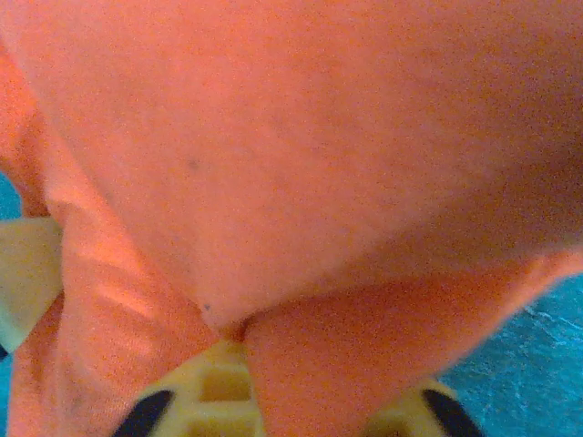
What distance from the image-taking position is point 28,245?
0.341ft

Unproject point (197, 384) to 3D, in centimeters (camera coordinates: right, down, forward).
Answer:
(-1.8, 3.1, 6.5)

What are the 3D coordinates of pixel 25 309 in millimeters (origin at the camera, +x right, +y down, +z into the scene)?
(-78, 27, 103)

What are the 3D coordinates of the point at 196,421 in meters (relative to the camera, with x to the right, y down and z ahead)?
(-0.016, 0.033, 0.057)

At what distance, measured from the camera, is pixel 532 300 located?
0.261 ft

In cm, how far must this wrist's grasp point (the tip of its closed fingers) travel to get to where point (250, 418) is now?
3.7

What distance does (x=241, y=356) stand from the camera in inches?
2.96

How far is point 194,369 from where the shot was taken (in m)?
0.071

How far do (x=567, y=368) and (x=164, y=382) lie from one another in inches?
3.40

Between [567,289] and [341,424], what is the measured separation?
0.193ft

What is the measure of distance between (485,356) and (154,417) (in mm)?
74

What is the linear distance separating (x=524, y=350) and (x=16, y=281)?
13.4 cm

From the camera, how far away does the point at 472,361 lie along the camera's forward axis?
0.281 ft

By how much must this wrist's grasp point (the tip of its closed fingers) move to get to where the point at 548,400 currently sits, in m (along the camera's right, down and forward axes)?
(0.058, 0.007, -0.012)

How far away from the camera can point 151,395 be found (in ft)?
0.202

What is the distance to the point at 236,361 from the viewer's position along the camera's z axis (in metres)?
0.073

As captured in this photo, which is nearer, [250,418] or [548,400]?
[250,418]

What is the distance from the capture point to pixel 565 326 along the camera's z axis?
78mm

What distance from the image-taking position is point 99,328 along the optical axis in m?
0.105
